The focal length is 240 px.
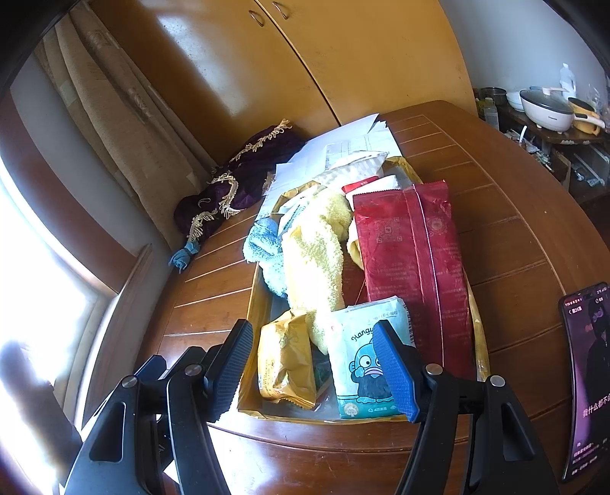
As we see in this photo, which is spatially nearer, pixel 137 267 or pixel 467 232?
pixel 467 232

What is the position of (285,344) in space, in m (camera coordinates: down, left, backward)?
(0.062, 0.019, -0.168)

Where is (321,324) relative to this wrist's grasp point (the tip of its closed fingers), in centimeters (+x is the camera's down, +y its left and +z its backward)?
(1.1, -0.7, -4.4)

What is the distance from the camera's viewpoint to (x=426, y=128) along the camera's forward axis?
0.376 metres

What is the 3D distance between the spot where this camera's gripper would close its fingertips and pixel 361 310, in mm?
33

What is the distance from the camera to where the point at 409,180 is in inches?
10.51

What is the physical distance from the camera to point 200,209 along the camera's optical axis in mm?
517

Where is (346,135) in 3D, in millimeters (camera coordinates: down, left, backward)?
(-308, -87, -510)

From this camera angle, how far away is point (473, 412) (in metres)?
0.056

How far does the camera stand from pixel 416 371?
0.074 metres

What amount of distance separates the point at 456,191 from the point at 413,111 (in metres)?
0.366

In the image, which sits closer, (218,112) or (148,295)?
(148,295)

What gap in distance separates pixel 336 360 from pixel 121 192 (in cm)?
64.0

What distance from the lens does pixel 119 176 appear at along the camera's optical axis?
16.20 inches

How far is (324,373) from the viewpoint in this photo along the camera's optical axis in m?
0.172

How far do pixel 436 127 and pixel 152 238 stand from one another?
72.6 centimetres

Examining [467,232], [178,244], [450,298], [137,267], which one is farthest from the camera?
[178,244]

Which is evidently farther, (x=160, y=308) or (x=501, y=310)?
(x=160, y=308)

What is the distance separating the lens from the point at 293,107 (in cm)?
55.1

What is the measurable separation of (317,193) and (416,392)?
225 mm

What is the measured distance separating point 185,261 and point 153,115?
17.87 inches

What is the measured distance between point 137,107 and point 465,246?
77.1cm

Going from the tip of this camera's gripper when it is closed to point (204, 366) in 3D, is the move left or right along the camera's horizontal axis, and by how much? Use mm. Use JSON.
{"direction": "left", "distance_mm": 42}

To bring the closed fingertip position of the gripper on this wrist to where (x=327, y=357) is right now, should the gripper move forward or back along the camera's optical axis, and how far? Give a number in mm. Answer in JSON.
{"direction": "forward", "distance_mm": 47}

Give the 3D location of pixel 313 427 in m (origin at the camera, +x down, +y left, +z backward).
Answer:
(0.142, -0.002, -0.164)

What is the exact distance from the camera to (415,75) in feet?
1.404

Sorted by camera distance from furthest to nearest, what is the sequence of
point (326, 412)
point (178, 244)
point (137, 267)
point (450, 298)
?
point (178, 244) → point (137, 267) → point (326, 412) → point (450, 298)
